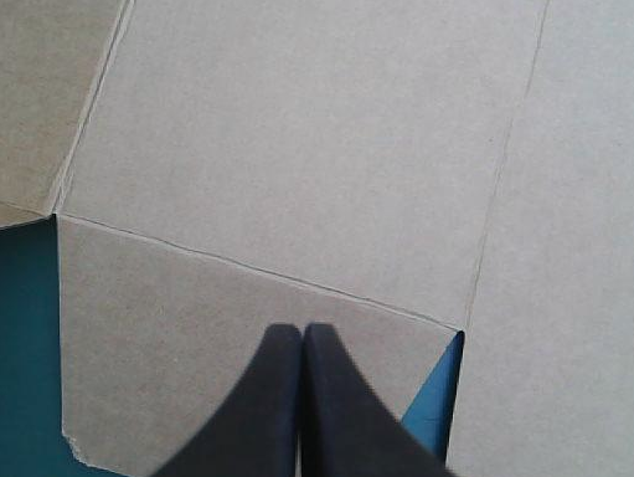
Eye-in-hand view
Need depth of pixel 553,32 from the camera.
27.7 centimetres
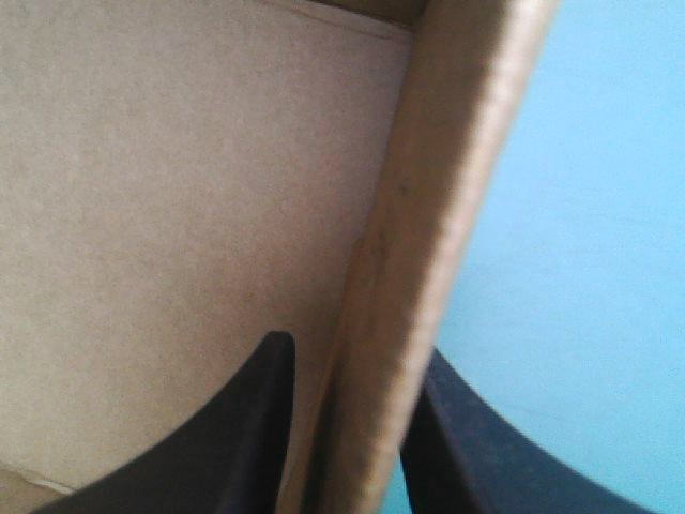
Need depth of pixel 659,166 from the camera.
19.6 centimetres
